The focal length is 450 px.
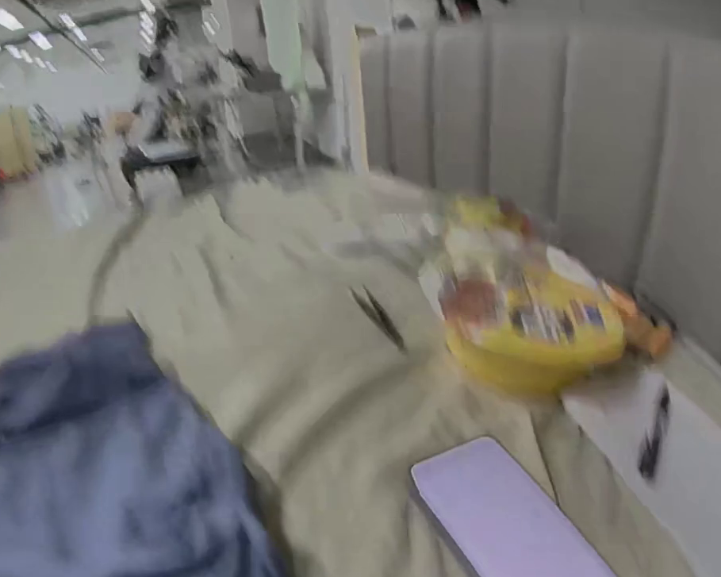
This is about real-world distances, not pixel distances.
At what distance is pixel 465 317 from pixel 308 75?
12.126 ft

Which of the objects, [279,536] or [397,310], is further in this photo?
[397,310]

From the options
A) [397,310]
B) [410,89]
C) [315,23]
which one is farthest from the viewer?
[315,23]

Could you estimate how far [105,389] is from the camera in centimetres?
32.4

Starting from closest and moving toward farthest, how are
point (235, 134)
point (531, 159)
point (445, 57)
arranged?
point (531, 159) < point (445, 57) < point (235, 134)

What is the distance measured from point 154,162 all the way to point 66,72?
147.94 inches

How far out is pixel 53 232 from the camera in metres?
0.827

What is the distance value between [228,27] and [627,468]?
612.6cm

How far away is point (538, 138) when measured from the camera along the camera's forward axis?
2.153ft

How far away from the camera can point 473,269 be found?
441mm

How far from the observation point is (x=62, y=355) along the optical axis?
1.194 feet

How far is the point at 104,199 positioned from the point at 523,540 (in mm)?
4326

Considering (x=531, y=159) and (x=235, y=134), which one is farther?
(x=235, y=134)

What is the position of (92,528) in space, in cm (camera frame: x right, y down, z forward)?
(-16.1, 14.2, 21.0)

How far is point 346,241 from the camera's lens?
0.641 metres

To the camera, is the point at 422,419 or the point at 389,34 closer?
the point at 422,419

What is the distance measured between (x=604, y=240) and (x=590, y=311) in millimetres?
250

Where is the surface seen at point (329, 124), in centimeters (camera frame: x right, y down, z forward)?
(-20.7, -145.6, 390.5)

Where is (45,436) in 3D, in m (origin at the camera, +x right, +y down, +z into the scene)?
(-0.245, 0.107, 0.278)

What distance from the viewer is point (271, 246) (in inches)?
25.37

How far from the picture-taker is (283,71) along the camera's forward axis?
387.3 centimetres

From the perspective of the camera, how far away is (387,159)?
3.528ft

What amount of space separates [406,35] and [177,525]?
97.7 cm
